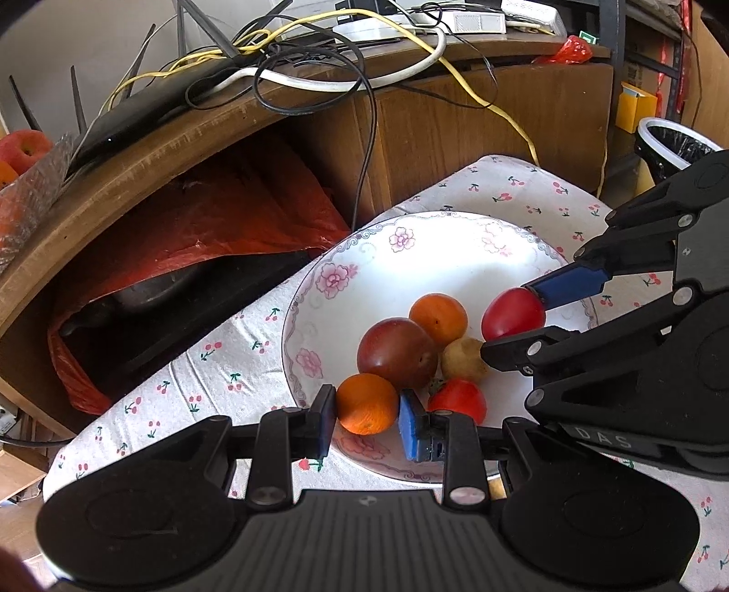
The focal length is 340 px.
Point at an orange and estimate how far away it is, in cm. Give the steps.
Position in the image: (367, 402)
Edge pixels: (367, 374), (367, 435)
Size in the image = 435 − 374 = 61 px
Physical size ≈ 2.8 cm
Distance = focal length × physical size / size in the image = 340 × 2.8 / 61 = 15.6 cm
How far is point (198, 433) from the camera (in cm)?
8.1
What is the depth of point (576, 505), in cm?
4.9
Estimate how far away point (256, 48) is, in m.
0.25
